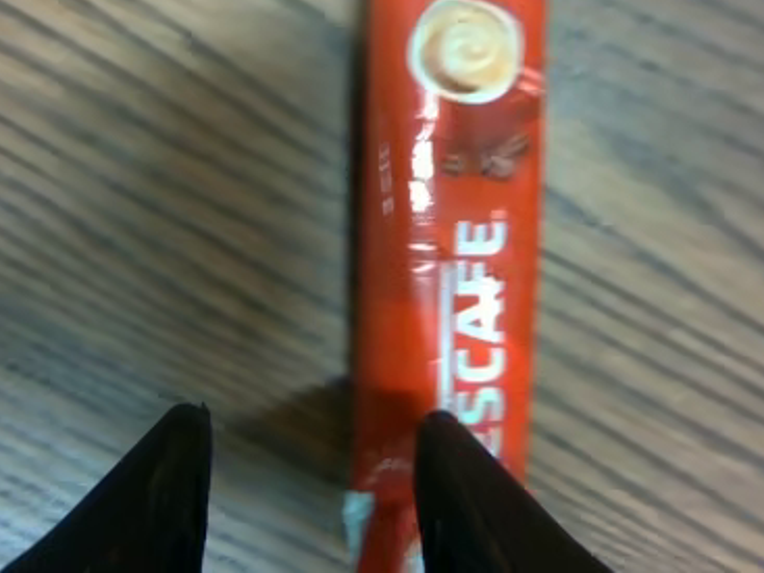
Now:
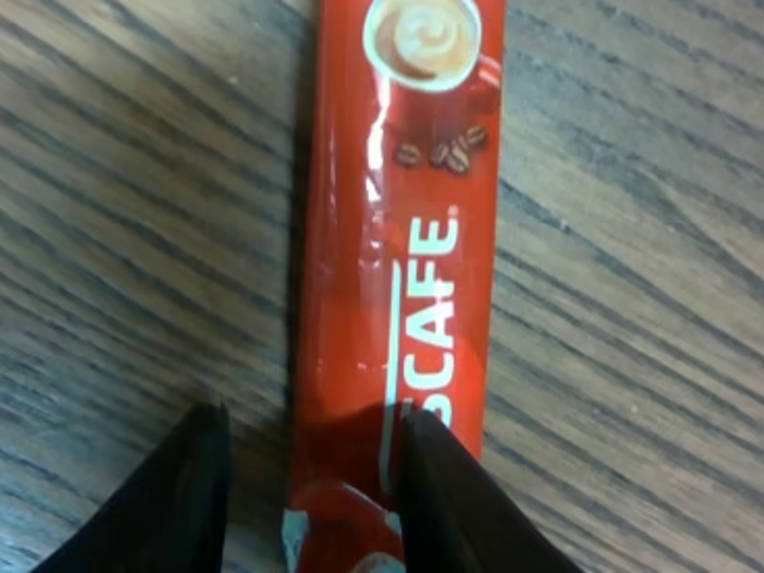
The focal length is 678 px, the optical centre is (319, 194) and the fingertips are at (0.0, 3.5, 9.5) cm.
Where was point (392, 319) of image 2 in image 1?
[442, 316]
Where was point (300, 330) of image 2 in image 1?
[359, 326]
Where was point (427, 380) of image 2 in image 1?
[478, 373]
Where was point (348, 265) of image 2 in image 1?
[400, 266]
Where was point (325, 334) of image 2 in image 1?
[380, 330]
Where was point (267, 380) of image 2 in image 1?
[329, 373]
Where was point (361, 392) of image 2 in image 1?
[415, 385]
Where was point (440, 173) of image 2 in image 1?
[485, 180]
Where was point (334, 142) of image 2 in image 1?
[385, 153]
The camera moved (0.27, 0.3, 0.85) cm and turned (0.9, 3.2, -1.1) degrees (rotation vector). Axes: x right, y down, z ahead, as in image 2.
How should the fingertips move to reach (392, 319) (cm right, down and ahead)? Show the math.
Same point in image 1: (442, 316)
Lens distortion: small, but the parallax is too slight for a reliable depth
Depth ≈ 9.2 cm
Right of the camera = (x − centre x) × depth ÷ focal length = (392 − 319) × 9.2 ÷ 678 = 1.0 cm
Down from the camera = (y − centre y) × depth ÷ focal length = (319 − 194) × 9.2 ÷ 678 = 1.7 cm
From the fingertips = (right, down, depth) − fingertips = (1.0, 1.7, 9.2) − (0.0, 3.5, 9.5) = (1.0, -1.8, -0.3) cm
Between the fingers? maybe
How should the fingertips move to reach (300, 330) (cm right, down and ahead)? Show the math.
Same point in image 1: (359, 326)
Lens distortion: small
Corrected for the turn = (359, 326) rotated by (-0.9, -3.2, 1.1) degrees = (319, 337)
Parallax in x = 319 − 300 = 19 px
Pixels from centre = 319 − 319 = 0 px
Depth = (focal length × move right − pixels from centre × move ahead) ÷ parallax = (678 × 0.27 − 0 × 0.85) ÷ 19 = (183.06 − 0) ÷ 19 = 183.06 ÷ 19 = 9.6 cm
Right of the camera = (x − centre x) × depth ÷ focal length = (300 − 319) × 9.6 ÷ 678 = -0.3 cm
Down from the camera = (y − centre y) × depth ÷ focal length = (330 − 194) × 9.6 ÷ 678 = 1.9 cm
From the fingertips = (right, down, depth) − fingertips = (-0.3, 1.9, 9.6) − (0.0, 3.5, 9.5) = (-0.3, -1.6, 0.1) cm
Between the fingers? maybe
